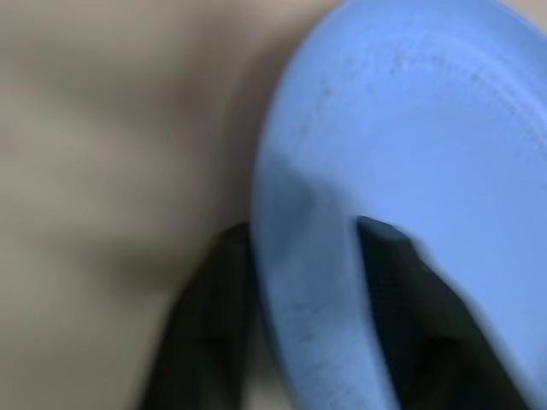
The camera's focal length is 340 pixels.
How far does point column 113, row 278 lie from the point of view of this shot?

9.5 centimetres

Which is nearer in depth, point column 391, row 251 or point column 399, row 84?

point column 391, row 251

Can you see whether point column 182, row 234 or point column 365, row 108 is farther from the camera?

point column 365, row 108

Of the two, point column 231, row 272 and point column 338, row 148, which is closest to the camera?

point column 231, row 272

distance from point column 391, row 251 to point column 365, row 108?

6.7 centimetres

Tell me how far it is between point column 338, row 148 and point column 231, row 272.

6.4 centimetres

